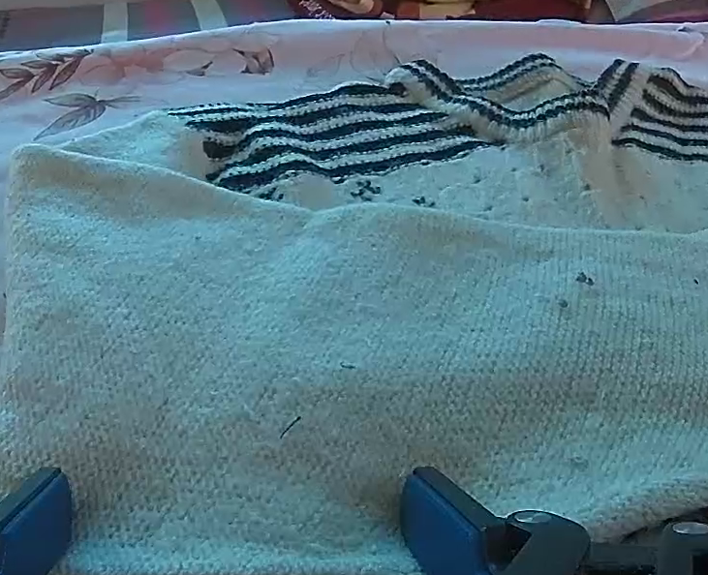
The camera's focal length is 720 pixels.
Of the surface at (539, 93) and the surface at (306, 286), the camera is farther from the surface at (539, 93).
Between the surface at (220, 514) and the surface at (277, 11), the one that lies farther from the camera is the surface at (277, 11).
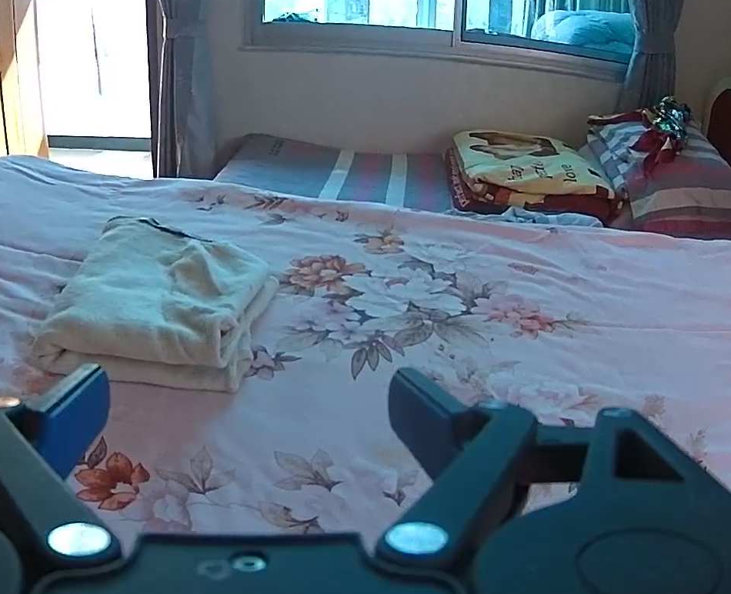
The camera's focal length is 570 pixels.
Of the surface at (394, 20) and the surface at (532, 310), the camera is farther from the surface at (394, 20).
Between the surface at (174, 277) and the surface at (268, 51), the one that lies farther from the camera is the surface at (268, 51).
